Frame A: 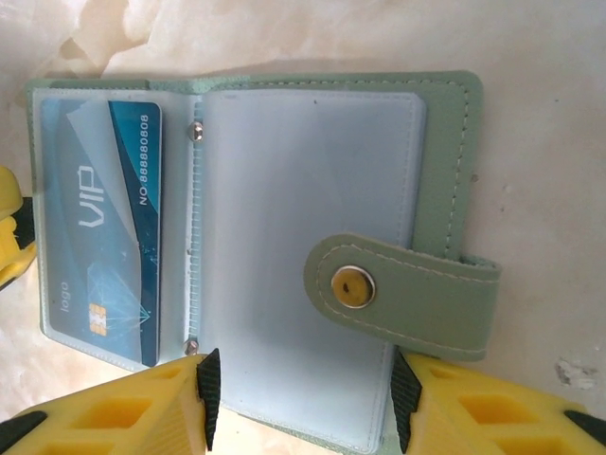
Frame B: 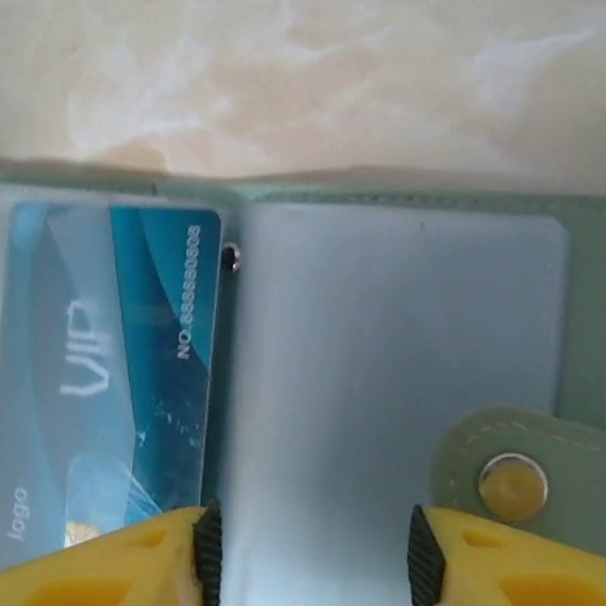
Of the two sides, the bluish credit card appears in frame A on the left.
